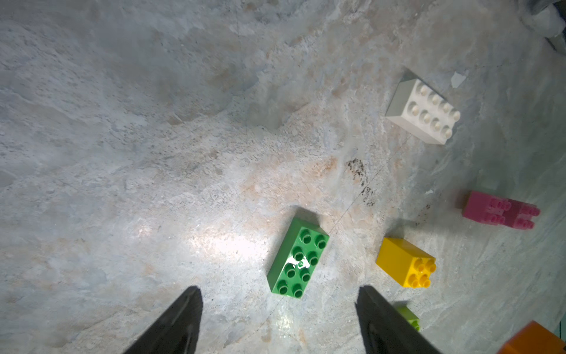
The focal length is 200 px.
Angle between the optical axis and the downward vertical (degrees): 21°
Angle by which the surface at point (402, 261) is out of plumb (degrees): 0°
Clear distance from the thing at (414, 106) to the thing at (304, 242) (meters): 0.11 metres
